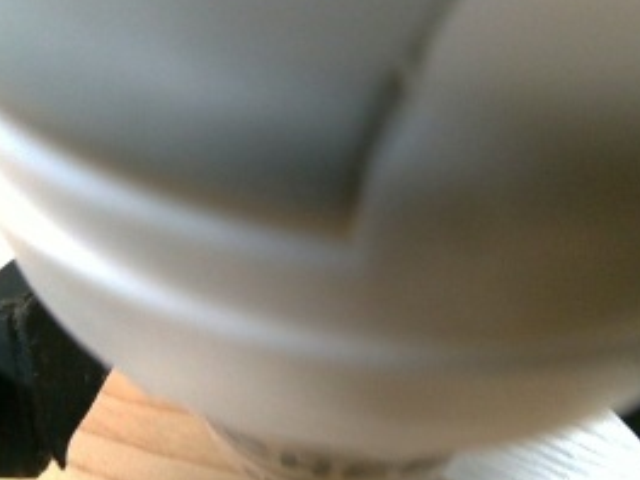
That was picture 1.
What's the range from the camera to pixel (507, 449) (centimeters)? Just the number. 10.0
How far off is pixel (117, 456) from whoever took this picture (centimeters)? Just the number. 13.4
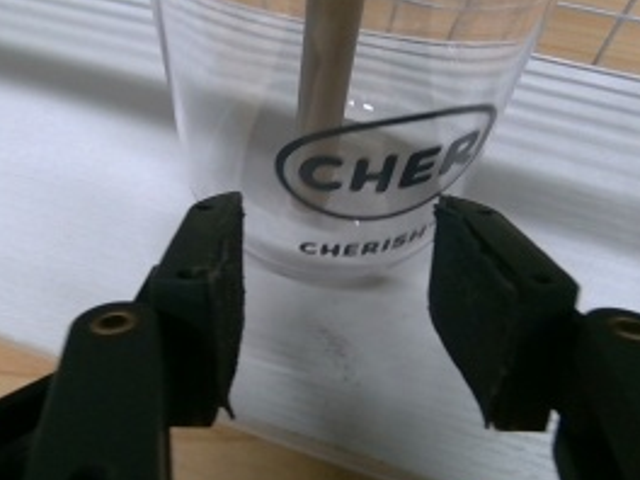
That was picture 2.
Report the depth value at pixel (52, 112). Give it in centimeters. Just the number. 15.9
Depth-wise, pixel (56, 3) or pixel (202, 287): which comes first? pixel (202, 287)
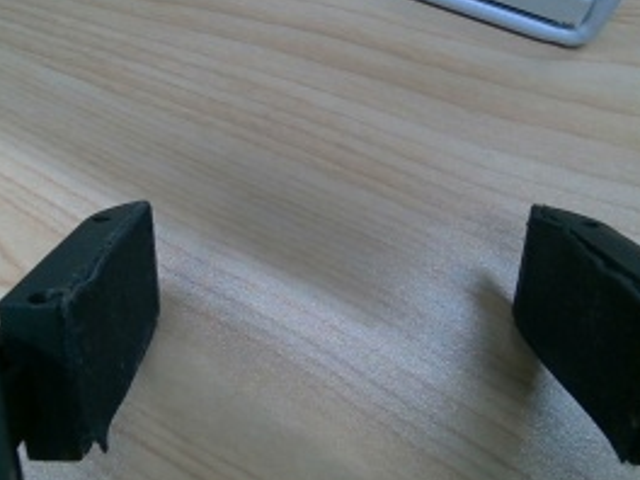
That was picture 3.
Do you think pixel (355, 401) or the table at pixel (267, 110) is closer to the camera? pixel (355, 401)
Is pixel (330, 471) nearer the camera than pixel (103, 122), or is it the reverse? pixel (330, 471)
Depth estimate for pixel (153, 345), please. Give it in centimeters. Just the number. 10.1
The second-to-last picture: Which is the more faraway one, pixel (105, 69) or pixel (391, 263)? pixel (105, 69)
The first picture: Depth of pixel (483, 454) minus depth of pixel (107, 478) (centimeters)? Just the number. -3.3
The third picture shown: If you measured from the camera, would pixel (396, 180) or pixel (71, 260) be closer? pixel (71, 260)
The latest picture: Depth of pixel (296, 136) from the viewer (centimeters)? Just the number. 12.4
